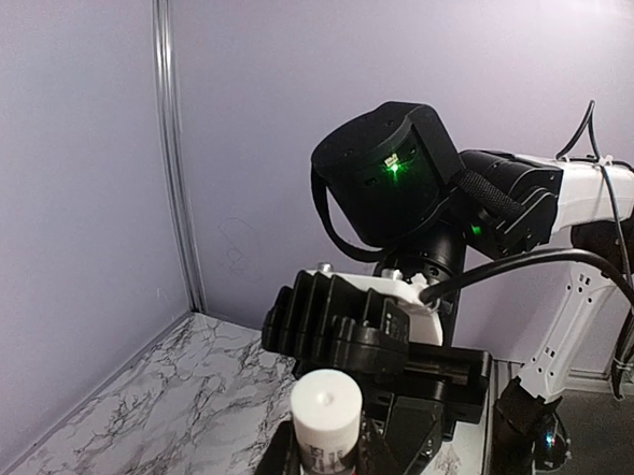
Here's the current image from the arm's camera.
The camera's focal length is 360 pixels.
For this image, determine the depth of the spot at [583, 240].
It's about 0.350 metres away.
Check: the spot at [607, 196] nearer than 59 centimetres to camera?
yes
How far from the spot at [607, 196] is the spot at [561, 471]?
Roughly 0.445 metres.
